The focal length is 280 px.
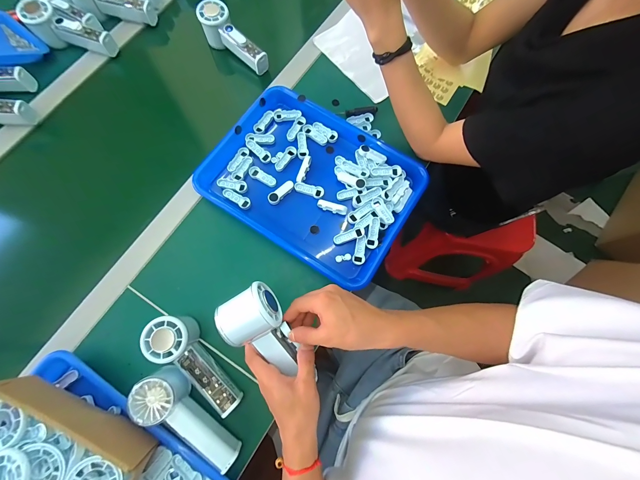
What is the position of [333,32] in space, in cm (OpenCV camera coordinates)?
(2.6, -40.7, 54.2)

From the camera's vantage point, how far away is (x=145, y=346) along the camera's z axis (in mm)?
354

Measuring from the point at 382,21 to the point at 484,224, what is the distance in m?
0.513

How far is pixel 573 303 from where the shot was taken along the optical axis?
0.270 metres

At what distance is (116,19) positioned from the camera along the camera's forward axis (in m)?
0.553

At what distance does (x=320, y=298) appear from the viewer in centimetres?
30.6

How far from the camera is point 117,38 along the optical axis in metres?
0.541

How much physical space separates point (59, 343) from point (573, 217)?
70.87 inches

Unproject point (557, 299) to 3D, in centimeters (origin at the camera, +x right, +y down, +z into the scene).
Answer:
(24.5, 6.1, 28.5)

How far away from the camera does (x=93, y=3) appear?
0.522 metres

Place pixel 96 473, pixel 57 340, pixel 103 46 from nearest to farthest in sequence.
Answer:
pixel 96 473
pixel 57 340
pixel 103 46

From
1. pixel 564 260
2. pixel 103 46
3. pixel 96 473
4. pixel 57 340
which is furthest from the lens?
pixel 564 260

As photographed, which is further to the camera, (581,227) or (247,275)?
(581,227)

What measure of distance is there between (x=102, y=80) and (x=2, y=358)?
88.1cm

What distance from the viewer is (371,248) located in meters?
0.449

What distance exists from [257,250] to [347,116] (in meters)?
0.297

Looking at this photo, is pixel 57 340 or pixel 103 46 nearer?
pixel 57 340

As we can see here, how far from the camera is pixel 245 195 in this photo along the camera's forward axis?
472 millimetres

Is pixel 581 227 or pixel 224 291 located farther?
pixel 581 227

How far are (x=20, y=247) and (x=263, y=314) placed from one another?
32.77 inches

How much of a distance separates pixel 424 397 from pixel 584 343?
16.7 cm

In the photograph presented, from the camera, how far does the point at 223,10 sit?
1.659ft

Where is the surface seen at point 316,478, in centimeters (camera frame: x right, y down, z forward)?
(-0.4, 27.0, 31.3)
